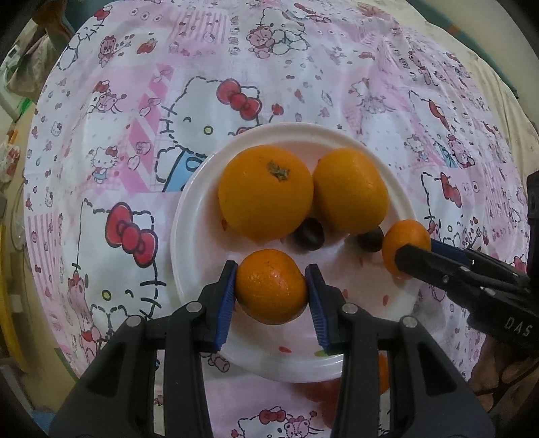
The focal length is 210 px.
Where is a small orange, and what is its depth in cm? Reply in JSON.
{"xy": [271, 286], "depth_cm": 9.4}
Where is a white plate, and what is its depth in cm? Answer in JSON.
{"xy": [195, 243], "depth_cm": 12.8}
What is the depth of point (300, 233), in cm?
14.7
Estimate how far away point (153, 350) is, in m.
0.06
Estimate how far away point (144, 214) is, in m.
0.13
